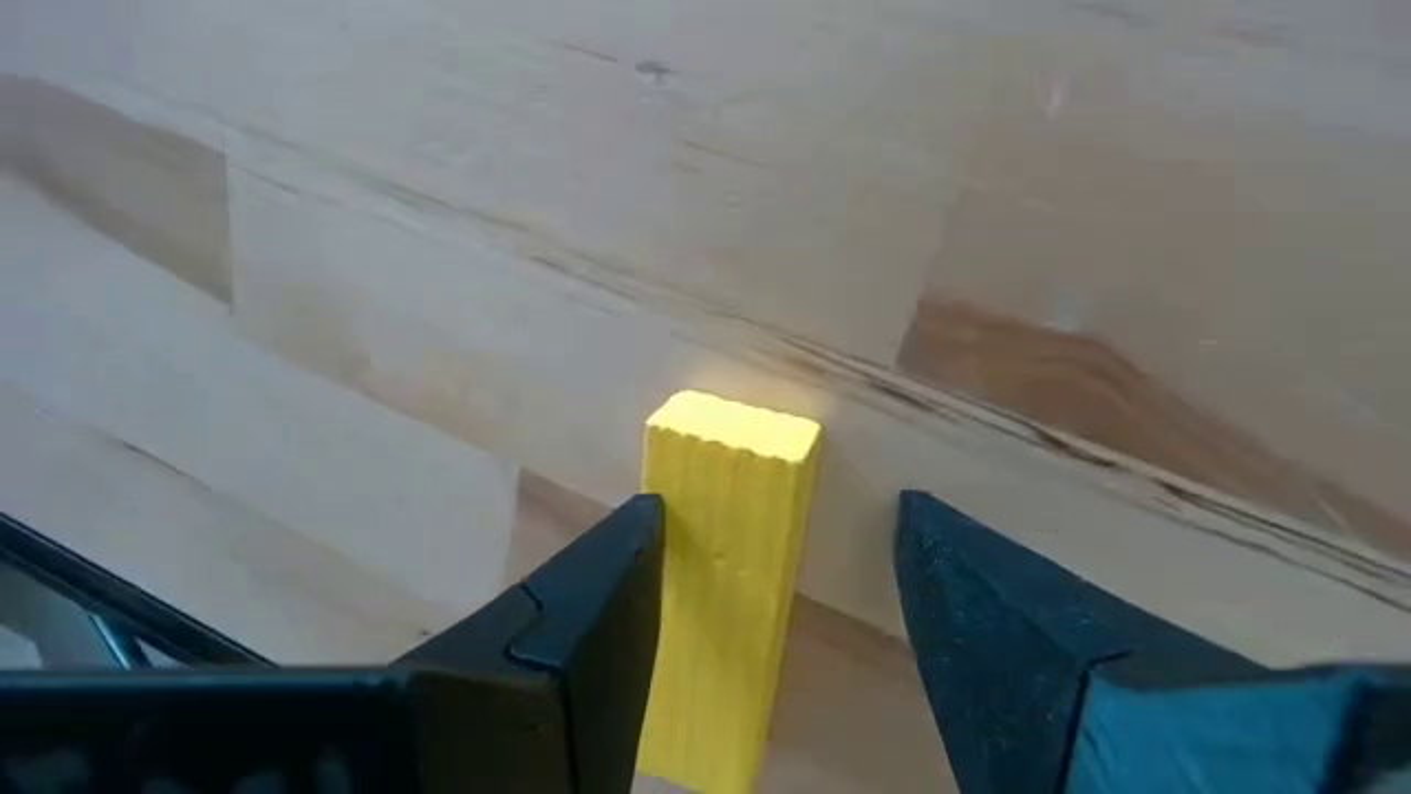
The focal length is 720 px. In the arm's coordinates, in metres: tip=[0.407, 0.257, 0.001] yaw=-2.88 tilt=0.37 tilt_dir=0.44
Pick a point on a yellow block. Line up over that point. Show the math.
Yellow block: at (733, 453)
Going straight down, the gripper lands at: (787, 520)
Gap right in the picture: about -0.006 m
Gap up in the picture: about 0.015 m
Picture right, in the arm's axes = (cos(yaw), sin(yaw)) = (cos(-2.88), sin(-2.88)) = (-0.966, -0.259)
Picture up, in the arm's axes = (-sin(yaw), cos(yaw)) = (0.259, -0.966)
Move = gap right * picture right + gap up * picture up = -0.006 * (-0.966, -0.259) + 0.015 * (0.259, -0.966) = (0.010, -0.013) m
Target = tip + move = (0.407, 0.257) + (0.010, -0.013) = (0.417, 0.244) m
Distance to move = sqrt(0.010^2 + (-0.013)^2) = 0.016 m
Already lined up (within 0.02 m)? 0.016 < 0.02, so yes
